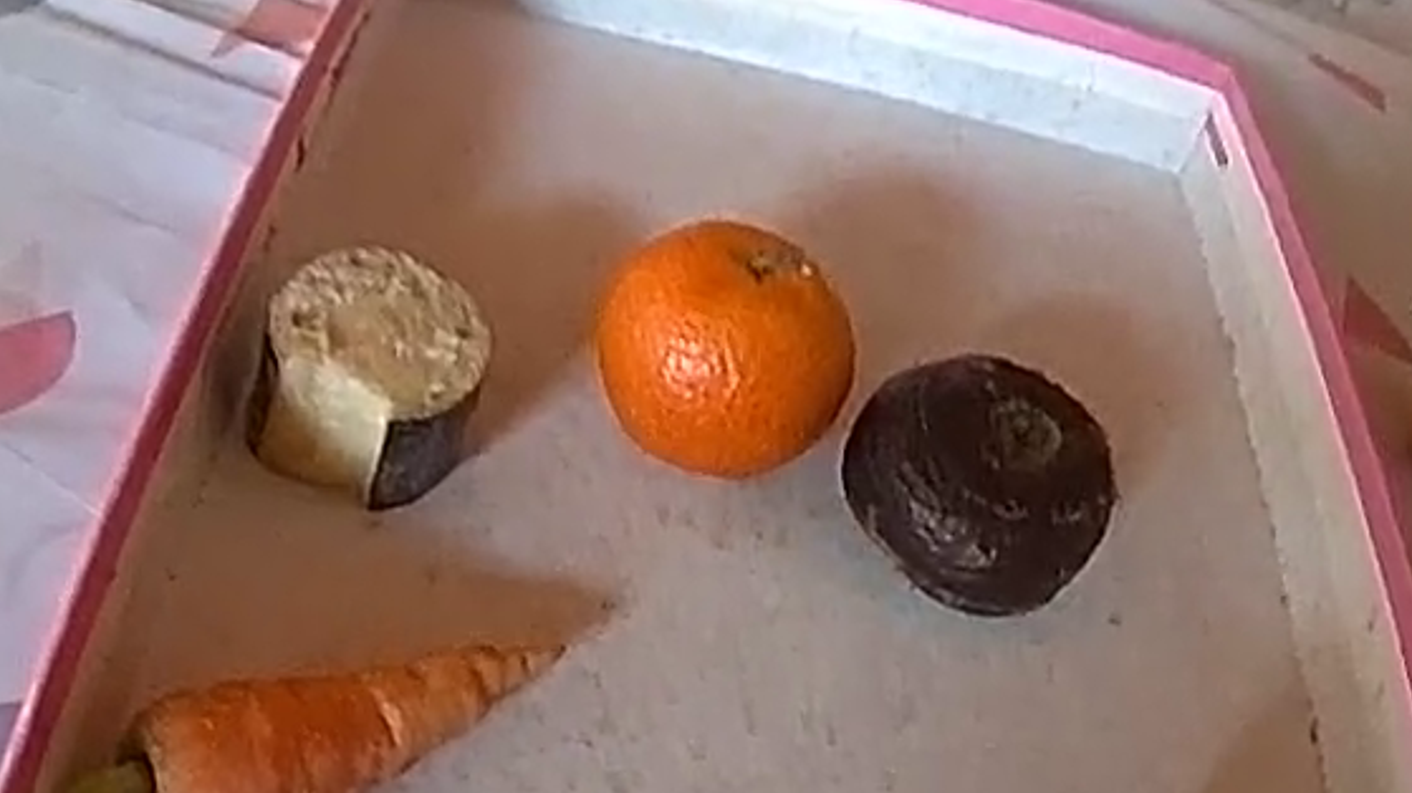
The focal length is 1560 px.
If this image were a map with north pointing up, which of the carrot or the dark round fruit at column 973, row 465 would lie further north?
the dark round fruit
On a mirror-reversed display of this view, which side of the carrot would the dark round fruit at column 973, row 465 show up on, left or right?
left
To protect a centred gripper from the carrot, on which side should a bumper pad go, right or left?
left
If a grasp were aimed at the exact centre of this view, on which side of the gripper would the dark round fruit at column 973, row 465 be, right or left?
right
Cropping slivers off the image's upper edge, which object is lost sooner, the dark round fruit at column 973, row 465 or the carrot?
the dark round fruit
